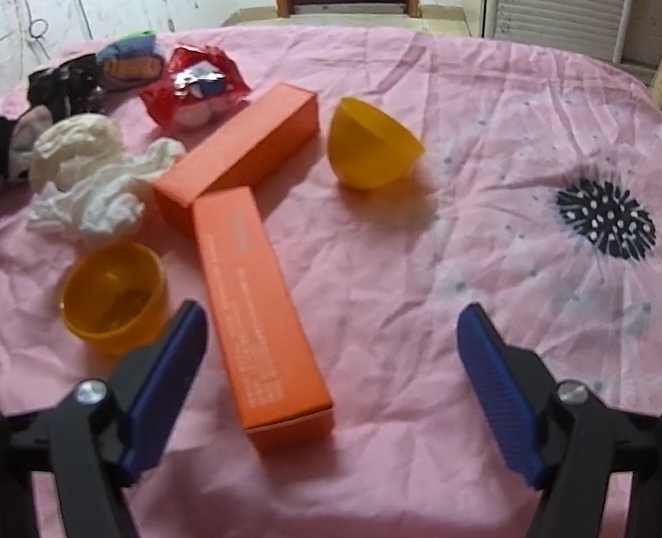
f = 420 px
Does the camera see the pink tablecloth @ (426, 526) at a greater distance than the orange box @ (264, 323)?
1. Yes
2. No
2

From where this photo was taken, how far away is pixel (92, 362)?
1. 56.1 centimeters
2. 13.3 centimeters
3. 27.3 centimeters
2

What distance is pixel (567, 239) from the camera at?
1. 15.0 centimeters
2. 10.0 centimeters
1

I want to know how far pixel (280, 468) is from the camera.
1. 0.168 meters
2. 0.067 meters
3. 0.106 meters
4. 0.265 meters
3

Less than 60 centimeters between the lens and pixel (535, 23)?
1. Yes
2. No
2

